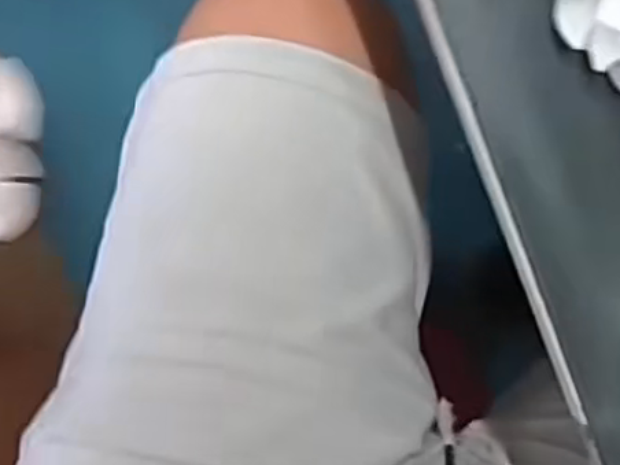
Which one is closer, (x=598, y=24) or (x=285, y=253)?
(x=598, y=24)

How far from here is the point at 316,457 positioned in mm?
418

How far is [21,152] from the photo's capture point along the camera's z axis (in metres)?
0.310

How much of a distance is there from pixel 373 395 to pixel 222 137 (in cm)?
15.3

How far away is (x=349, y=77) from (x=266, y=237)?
0.288 ft

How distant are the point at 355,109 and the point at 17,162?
0.176 m

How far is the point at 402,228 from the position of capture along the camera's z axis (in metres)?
0.477

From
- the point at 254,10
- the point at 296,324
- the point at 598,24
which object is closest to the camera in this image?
the point at 598,24

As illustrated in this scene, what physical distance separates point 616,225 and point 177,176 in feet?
0.734

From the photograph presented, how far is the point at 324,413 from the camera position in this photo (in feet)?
1.389

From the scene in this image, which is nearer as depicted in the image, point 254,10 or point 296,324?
point 296,324

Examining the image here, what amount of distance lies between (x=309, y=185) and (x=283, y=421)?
0.382 ft

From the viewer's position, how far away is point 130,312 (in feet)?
1.467

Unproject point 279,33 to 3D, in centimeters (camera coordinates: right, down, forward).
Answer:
(-1.4, -10.1, 46.5)

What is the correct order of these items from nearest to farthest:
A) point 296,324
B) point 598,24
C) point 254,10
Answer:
point 598,24 → point 296,324 → point 254,10

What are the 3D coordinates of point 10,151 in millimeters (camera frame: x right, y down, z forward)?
(-101, -26, 308)

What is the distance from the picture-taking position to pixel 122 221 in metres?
0.470

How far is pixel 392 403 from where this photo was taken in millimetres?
462

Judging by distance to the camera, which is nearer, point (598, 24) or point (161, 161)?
point (598, 24)

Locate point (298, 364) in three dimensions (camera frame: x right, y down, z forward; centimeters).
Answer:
(-0.5, 6.6, 42.3)

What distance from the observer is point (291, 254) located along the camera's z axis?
426 millimetres

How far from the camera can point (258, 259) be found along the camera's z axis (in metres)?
0.427

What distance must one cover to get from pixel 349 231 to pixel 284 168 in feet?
0.147
